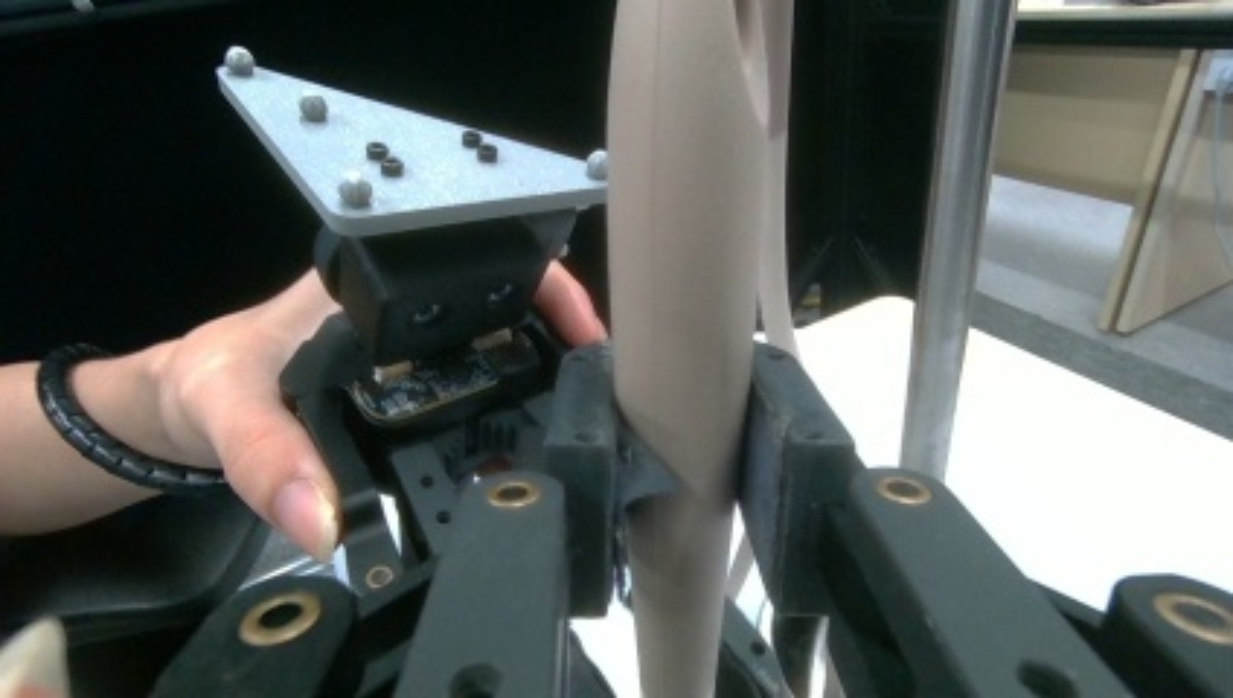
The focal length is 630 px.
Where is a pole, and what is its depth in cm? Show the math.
Location: (955, 219)
Edges: (925, 232), (982, 240)
Apparent size = sqrt((982 - 925)^2 + (240 - 232)^2) = 58 px
Real size ≈ 1.8 cm
Distance = focal length * real size / apparent size = 630 * 1.8 / 58 = 19.6 cm
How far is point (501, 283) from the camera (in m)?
0.16
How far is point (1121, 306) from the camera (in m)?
1.58
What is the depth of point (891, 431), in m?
0.47
